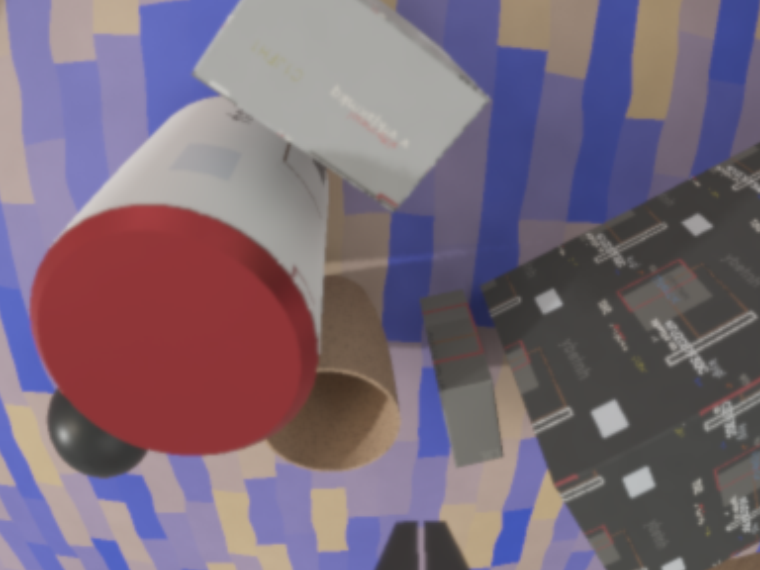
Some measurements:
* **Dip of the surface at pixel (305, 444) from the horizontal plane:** 89 deg
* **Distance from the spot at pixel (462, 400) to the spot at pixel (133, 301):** 12.2 cm
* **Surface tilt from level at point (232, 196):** 90 deg
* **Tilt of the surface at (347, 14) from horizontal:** 0 deg
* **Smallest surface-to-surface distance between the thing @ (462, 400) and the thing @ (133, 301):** 5.4 cm
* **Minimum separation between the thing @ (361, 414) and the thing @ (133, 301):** 0.7 cm
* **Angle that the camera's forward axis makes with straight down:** 31 deg
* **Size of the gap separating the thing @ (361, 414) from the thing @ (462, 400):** 1.4 cm
